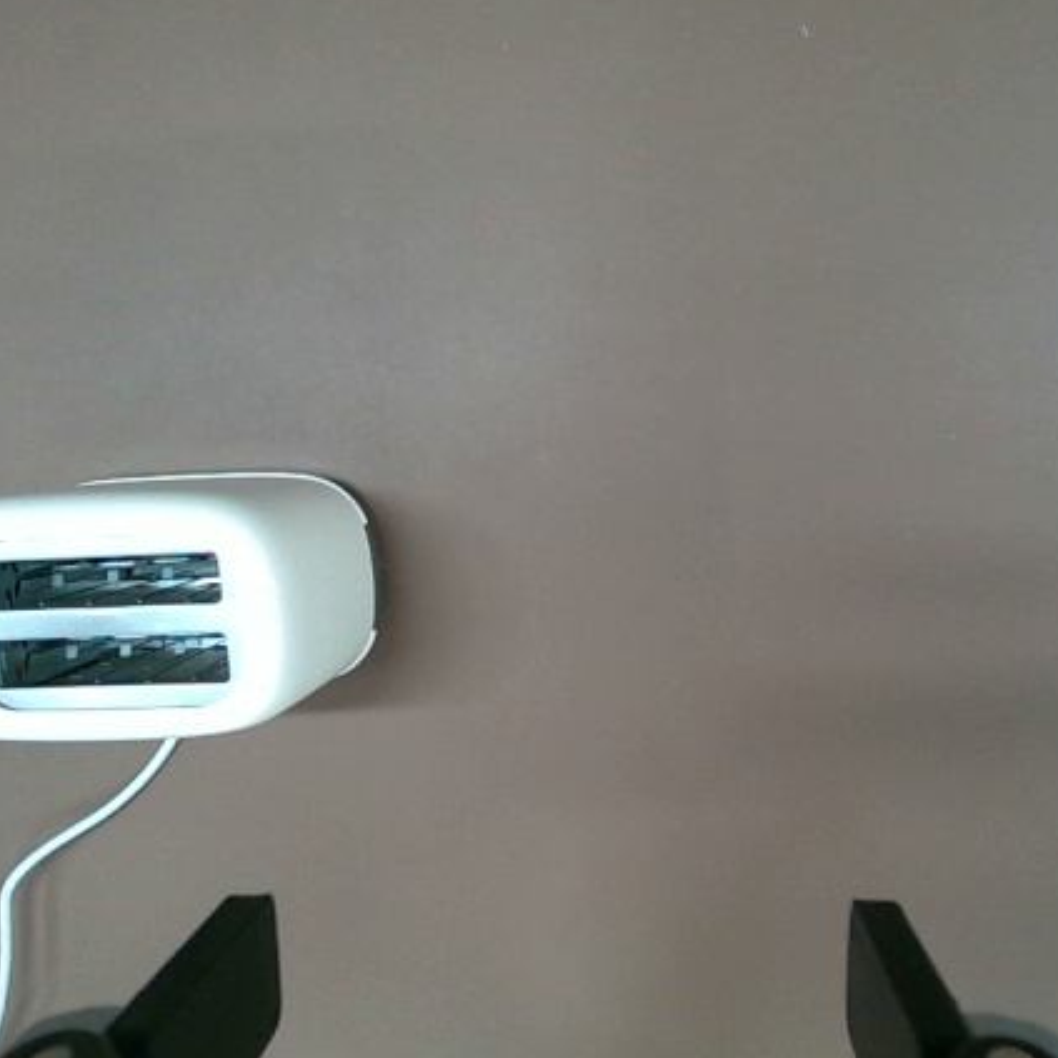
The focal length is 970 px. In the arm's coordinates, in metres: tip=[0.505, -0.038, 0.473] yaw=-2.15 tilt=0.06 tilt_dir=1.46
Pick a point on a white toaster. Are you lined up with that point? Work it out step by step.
White toaster: pixel (126, 611)
Where the gripper would land: (647, 601)
Error right in the image: about -0.274 m
Error up in the image: about 0.014 m
Image right, in the arm's axes = (cos(yaw), sin(yaw)) = (cos(-2.15), sin(-2.15)) = (-0.547, -0.837)
Image up, in the arm's axes = (-sin(yaw), cos(yaw)) = (0.837, -0.547)
Move = error right * image right + error up * image up = -0.274 * (-0.547, -0.837) + 0.014 * (0.837, -0.547) = (0.162, 0.222) m
Goal = tip + move = (0.505, -0.038) + (0.162, 0.222) = (0.667, 0.184) m
Distance to move = sqrt(0.162^2 + 0.222^2) = 0.275 m
Lined up (within 0.02 m)? 0.275 >= 0.02, so no
